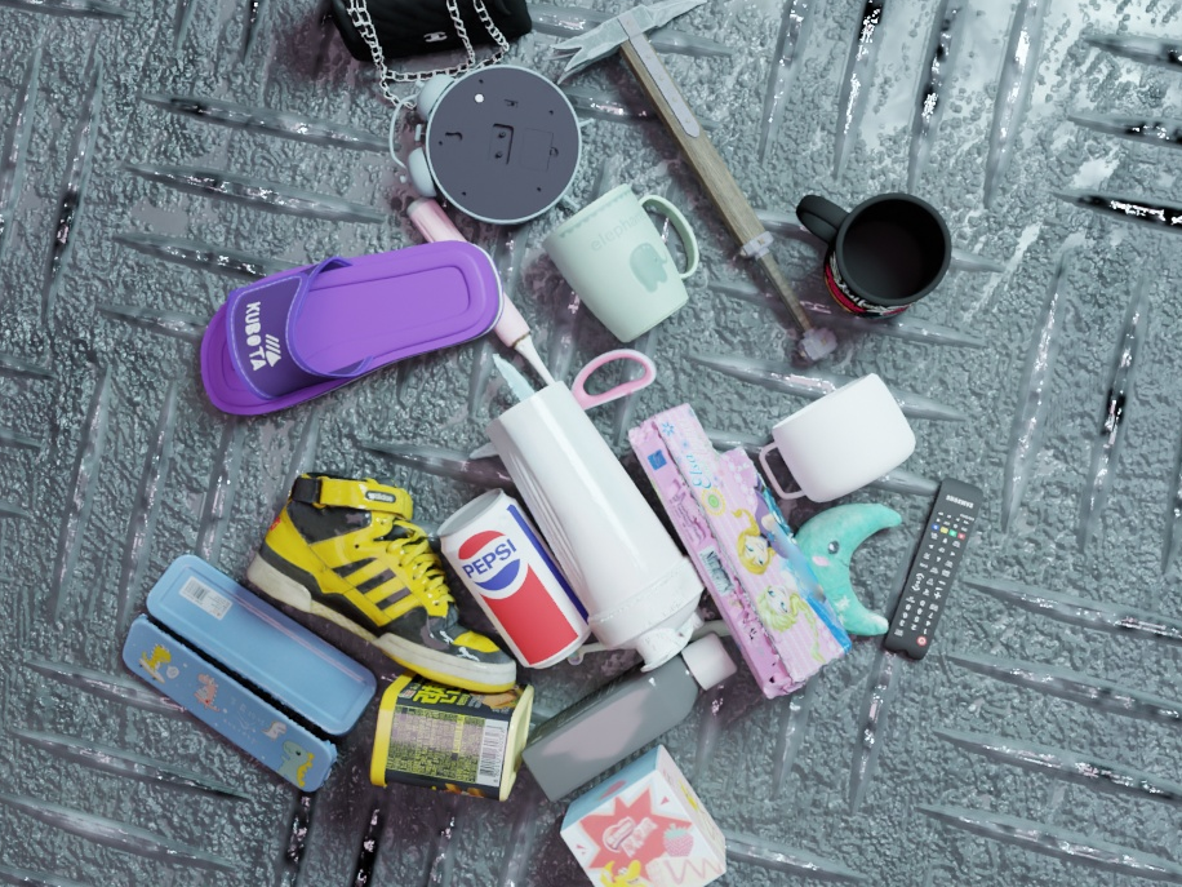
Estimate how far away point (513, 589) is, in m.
0.90
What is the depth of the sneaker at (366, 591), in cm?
94.5
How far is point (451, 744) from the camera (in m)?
0.88
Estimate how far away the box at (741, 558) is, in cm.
90.4
